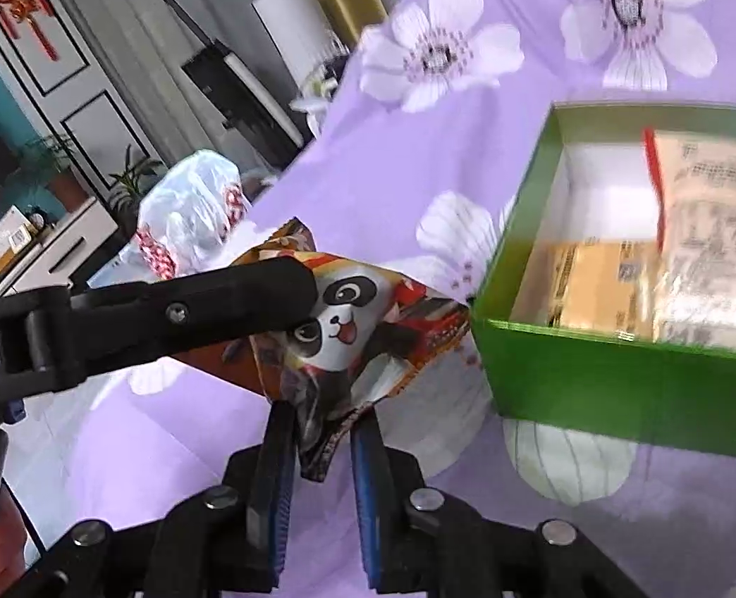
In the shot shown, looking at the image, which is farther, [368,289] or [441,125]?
[441,125]

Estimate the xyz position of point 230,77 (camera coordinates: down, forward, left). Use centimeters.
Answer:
(-68.8, 116.0, 40.7)

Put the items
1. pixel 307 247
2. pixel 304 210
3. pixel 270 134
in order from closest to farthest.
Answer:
pixel 307 247
pixel 304 210
pixel 270 134

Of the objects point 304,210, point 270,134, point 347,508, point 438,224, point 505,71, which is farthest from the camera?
point 270,134

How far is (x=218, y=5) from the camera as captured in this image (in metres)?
1.20

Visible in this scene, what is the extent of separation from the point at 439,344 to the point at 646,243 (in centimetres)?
13.9

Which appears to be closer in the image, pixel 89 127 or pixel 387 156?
pixel 387 156

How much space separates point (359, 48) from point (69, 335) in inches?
26.99

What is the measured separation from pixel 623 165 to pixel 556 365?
20.0 cm

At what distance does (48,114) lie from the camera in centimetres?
161.4

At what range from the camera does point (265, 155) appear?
1399mm

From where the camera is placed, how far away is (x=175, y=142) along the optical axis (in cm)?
200.2

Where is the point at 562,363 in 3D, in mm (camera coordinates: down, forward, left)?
(22, 142, -70)

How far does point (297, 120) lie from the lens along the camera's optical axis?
1385 millimetres

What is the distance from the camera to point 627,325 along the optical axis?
0.531 ft

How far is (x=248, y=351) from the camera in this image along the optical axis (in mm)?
127

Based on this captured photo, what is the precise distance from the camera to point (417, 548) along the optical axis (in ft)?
0.23

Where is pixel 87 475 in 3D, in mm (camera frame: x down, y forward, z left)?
(138, 263, 214)

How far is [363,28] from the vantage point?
41.22 inches

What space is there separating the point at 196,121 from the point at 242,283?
2.03 m

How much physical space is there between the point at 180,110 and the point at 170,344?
2.10m

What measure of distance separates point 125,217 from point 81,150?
0.47 meters

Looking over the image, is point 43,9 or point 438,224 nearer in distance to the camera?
point 438,224
